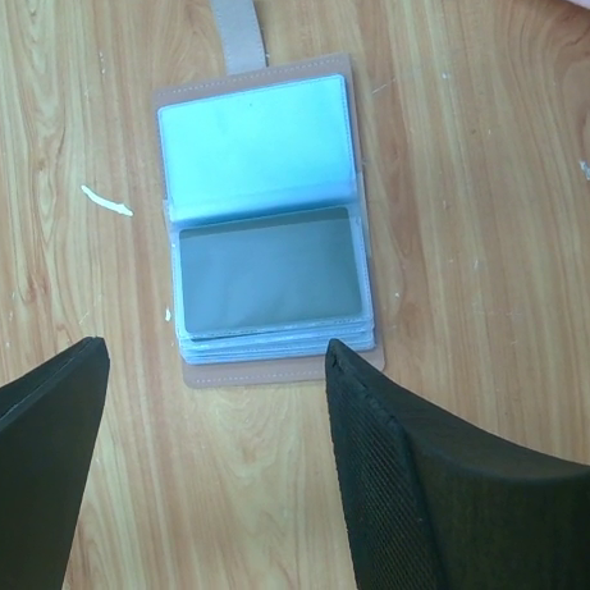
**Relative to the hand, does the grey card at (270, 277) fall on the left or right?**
right

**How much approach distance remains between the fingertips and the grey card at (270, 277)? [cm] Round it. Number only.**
9

